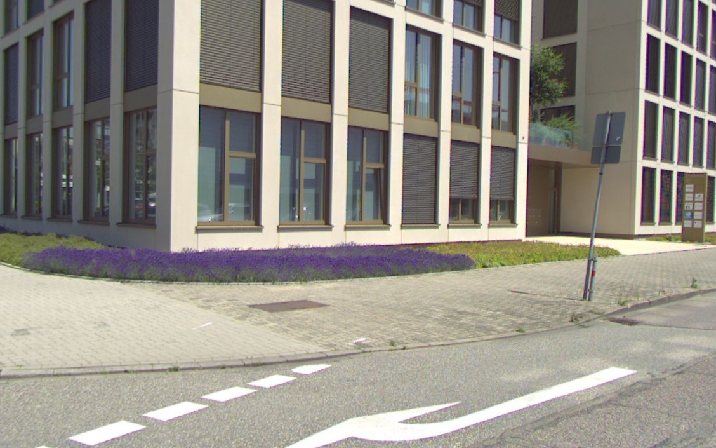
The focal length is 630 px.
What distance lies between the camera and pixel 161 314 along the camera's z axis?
29.0ft

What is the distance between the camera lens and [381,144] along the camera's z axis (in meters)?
21.2

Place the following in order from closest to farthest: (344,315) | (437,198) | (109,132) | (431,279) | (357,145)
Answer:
1. (344,315)
2. (431,279)
3. (109,132)
4. (357,145)
5. (437,198)

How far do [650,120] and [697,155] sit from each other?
25.1 ft

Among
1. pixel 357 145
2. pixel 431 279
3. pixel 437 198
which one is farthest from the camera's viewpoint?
pixel 437 198

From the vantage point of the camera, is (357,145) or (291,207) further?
(357,145)

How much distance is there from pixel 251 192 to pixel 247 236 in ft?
4.42

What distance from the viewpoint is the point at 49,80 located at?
20.3m

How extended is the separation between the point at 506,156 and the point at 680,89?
1947 centimetres

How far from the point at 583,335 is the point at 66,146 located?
1687 centimetres

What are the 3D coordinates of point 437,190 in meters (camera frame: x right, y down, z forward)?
(2.76, -1.14, 22.98)

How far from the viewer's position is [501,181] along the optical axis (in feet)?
85.8

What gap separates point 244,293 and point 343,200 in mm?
8727

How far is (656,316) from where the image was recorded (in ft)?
37.0

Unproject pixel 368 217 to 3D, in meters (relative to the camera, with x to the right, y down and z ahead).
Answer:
(0.29, -0.21, 21.03)

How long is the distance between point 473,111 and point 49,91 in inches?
616

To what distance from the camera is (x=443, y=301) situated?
11487mm

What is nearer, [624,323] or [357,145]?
[624,323]

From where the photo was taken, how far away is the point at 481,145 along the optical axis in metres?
24.9

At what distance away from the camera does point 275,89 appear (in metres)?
17.2

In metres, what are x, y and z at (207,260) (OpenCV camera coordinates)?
(-3.06, 0.73, 12.58)

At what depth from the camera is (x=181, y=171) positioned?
15.1 m

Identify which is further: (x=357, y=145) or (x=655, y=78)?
(x=655, y=78)
